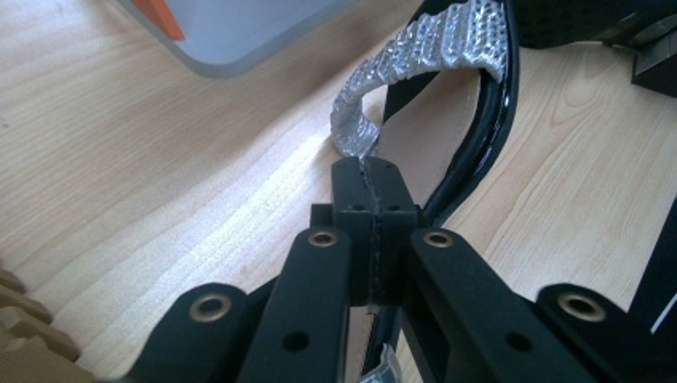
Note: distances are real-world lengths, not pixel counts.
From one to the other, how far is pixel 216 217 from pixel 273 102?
7.7cm

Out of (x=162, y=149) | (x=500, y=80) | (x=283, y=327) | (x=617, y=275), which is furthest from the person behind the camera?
(x=617, y=275)

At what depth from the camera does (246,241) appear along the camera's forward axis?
172 mm

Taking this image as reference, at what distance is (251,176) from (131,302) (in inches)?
3.16

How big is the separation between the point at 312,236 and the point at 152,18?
0.187 m

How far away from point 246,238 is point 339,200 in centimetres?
9.6

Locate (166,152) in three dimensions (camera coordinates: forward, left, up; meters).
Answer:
(0.181, 0.089, 0.020)

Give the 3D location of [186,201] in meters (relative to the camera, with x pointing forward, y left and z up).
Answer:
(0.173, 0.076, -0.006)

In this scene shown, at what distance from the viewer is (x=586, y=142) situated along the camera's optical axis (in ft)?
0.822

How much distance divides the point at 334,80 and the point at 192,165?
0.103 metres

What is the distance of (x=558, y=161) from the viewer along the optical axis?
0.237 metres

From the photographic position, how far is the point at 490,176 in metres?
0.220

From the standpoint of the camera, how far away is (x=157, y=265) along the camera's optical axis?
159 millimetres

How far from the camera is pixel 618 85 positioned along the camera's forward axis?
28.5cm

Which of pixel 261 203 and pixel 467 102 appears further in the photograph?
pixel 261 203

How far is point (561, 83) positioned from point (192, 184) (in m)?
0.280

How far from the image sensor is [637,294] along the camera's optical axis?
21.1cm

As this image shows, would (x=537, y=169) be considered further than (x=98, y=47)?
Yes

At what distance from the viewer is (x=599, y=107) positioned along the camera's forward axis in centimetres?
26.9

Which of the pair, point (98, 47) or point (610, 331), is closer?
point (610, 331)

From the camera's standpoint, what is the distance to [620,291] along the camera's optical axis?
208 mm

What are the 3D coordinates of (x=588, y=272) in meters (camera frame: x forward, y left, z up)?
(0.209, -0.153, -0.050)

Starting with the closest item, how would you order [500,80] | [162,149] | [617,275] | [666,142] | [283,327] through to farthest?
1. [283,327]
2. [500,80]
3. [162,149]
4. [617,275]
5. [666,142]
